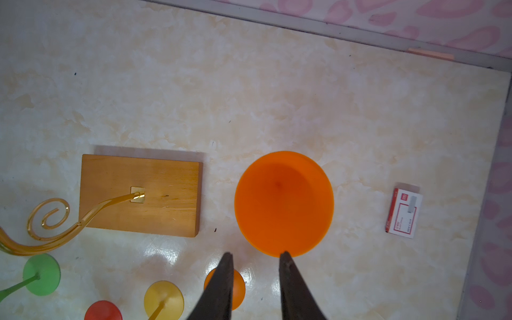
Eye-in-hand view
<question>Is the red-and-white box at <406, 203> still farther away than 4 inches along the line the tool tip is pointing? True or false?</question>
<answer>true</answer>
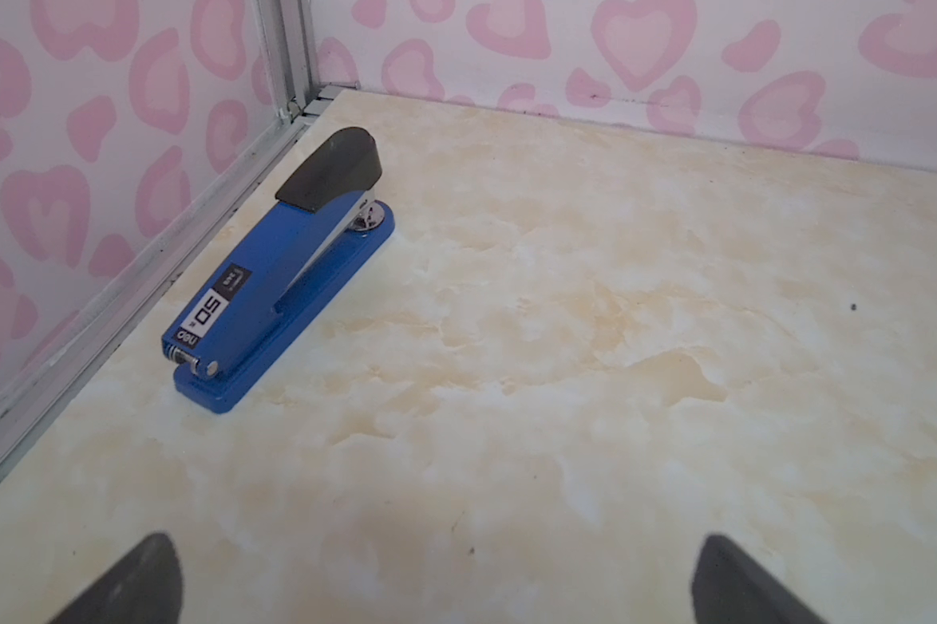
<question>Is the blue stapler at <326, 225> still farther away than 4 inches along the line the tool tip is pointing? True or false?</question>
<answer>true</answer>
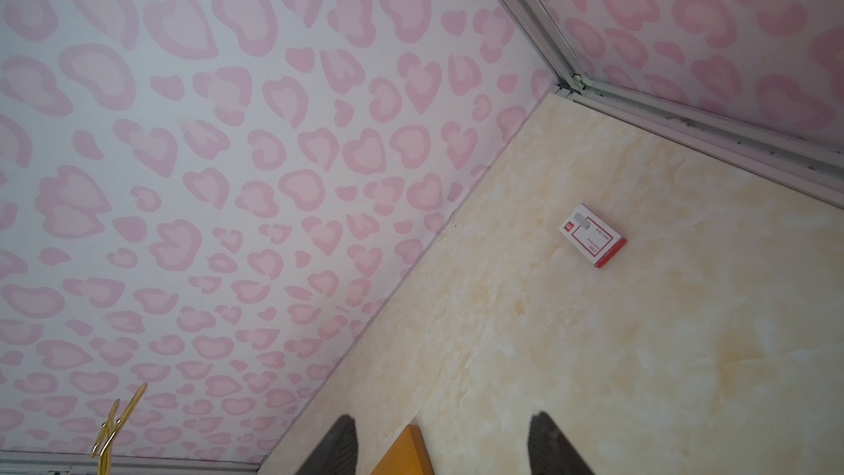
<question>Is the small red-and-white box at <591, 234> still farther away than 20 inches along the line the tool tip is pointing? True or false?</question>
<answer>false</answer>
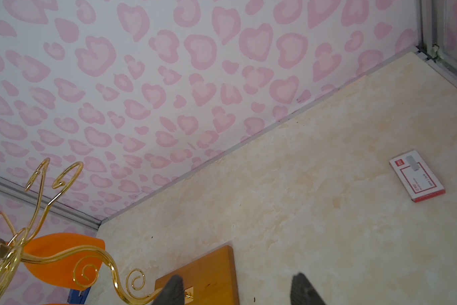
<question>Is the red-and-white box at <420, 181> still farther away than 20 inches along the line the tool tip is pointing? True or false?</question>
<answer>false</answer>
